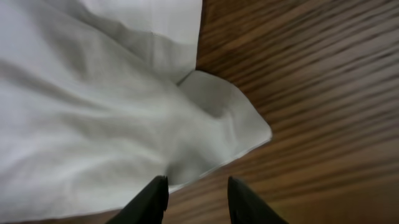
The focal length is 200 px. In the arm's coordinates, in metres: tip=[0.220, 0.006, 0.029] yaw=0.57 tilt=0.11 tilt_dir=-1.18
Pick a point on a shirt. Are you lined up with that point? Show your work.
Shirt: at (75, 112)
Going straight down, the gripper lands at: (199, 132)
Gap right in the picture ≈ -0.079 m
Gap up in the picture ≈ 0.012 m
Picture right, in the arm's axes = (cos(yaw), sin(yaw)) = (cos(0.57), sin(0.57)) = (0.842, 0.540)
Picture up, in the arm's axes = (-sin(yaw), cos(yaw)) = (-0.540, 0.842)
Move = gap right × picture right + gap up × picture up = -0.079 × (0.842, 0.540) + 0.012 × (-0.540, 0.842) = (-0.073, -0.033) m
Goal = tip + move = (0.220, 0.006) + (-0.073, -0.033) = (0.147, -0.027) m
Length of the move = √((-0.073)² + (-0.033)²) = 0.080 m
Lined up (within 0.02 m)? 0.080 ≥ 0.02, so no
